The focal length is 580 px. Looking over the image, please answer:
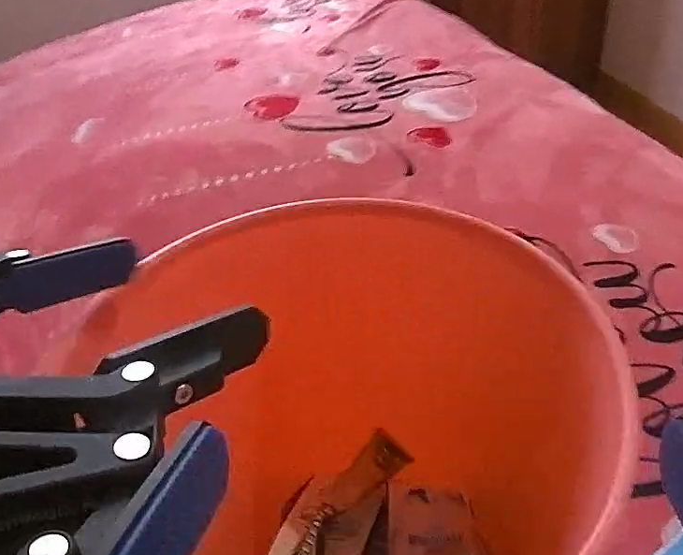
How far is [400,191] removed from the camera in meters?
0.67

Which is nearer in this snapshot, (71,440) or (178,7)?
(71,440)

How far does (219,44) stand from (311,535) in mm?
1064

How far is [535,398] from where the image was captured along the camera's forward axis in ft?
0.78

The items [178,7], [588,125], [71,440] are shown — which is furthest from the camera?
[178,7]

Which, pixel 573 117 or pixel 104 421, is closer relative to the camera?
pixel 104 421

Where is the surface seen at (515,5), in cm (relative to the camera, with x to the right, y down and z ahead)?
(57.1, -94.6, 176.0)

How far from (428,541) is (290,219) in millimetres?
195

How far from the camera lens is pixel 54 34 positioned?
215.1 centimetres

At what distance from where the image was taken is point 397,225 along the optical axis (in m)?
0.27

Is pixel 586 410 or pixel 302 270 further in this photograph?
pixel 302 270

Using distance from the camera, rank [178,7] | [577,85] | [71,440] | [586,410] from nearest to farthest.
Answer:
[71,440] → [586,410] → [178,7] → [577,85]

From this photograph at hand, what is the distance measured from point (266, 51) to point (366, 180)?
52.5 cm

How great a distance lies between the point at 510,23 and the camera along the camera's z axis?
1834 millimetres

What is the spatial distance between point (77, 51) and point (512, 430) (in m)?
1.43

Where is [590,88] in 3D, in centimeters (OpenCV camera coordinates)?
(90.5, -71.0, 190.7)

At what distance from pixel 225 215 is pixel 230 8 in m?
0.95

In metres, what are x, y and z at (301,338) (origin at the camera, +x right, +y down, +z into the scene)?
(-0.021, 0.032, 0.302)

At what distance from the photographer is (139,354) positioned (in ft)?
0.45

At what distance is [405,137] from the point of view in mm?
751

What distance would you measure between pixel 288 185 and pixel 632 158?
0.44 m

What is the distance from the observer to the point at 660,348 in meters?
0.46

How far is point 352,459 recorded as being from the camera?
0.37 metres
